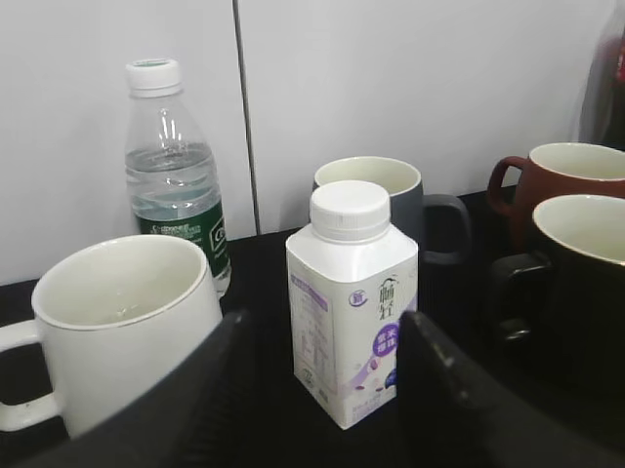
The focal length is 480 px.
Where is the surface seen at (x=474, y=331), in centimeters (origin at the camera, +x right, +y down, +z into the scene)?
(10.3, 7.2, 30.9)

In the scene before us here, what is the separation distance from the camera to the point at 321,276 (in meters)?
0.218

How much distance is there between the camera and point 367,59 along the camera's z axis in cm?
40.2

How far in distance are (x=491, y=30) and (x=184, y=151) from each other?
0.295 meters

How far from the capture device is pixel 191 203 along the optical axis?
1.055ft

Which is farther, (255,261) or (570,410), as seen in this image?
(255,261)

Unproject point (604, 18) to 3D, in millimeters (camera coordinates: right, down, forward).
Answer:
(280, -192, 463)

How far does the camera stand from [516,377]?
0.273 m

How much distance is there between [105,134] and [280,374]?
0.223 m

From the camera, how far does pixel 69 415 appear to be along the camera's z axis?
0.225 metres

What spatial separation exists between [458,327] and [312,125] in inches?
8.02

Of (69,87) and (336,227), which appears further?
(69,87)

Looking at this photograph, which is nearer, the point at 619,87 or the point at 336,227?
the point at 336,227

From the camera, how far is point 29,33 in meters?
0.320

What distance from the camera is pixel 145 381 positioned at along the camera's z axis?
214 millimetres

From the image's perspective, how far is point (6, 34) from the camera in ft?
1.037

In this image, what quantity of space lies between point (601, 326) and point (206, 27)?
31.3 cm

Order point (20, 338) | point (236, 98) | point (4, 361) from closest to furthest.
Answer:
point (20, 338)
point (4, 361)
point (236, 98)

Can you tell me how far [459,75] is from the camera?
1.438 feet

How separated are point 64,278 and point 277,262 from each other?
175 millimetres

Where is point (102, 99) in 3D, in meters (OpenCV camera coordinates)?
(-0.153, -0.086, 0.352)

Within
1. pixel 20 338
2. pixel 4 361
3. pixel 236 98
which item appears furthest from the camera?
pixel 236 98

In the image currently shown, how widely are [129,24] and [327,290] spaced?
0.800 feet
